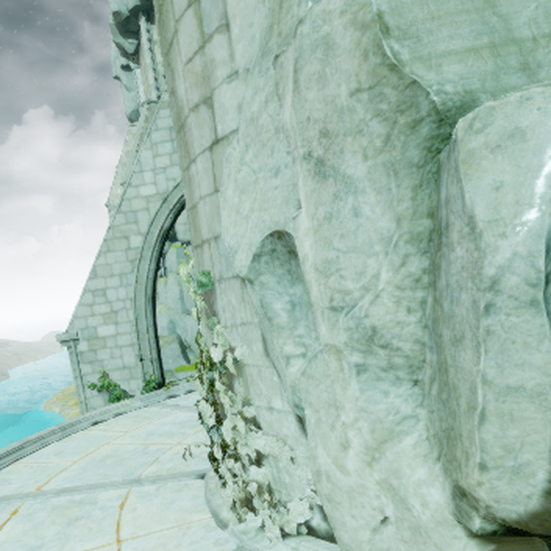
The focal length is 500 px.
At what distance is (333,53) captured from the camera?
267 centimetres

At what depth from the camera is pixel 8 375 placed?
60360 mm

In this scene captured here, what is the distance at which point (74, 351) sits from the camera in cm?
1220

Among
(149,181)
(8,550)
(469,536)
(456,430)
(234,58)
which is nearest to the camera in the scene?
(456,430)

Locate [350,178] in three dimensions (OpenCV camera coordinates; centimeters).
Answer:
(37, -47, 271)

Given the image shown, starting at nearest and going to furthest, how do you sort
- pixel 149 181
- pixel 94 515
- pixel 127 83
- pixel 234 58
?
pixel 234 58, pixel 94 515, pixel 149 181, pixel 127 83

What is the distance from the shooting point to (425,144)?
8.07ft

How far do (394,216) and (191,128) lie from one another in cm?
282

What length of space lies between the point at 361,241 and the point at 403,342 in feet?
1.94

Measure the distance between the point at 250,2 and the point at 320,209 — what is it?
6.54 ft

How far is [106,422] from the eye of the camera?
9.61 meters

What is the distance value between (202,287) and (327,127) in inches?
88.0

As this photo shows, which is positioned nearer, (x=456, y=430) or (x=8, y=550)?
(x=456, y=430)

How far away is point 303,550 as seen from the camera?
12.8 feet

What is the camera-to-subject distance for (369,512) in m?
3.09

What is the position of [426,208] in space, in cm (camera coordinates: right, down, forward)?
(70, -30, 252)

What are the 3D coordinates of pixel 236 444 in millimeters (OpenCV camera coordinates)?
(-386, 1641, 4636)

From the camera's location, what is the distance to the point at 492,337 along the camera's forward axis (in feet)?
6.73

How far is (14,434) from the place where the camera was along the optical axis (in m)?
32.7

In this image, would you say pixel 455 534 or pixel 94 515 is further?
pixel 94 515

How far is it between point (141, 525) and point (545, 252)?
15.4 ft

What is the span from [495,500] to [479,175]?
1.38 meters

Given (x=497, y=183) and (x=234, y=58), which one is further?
(x=234, y=58)
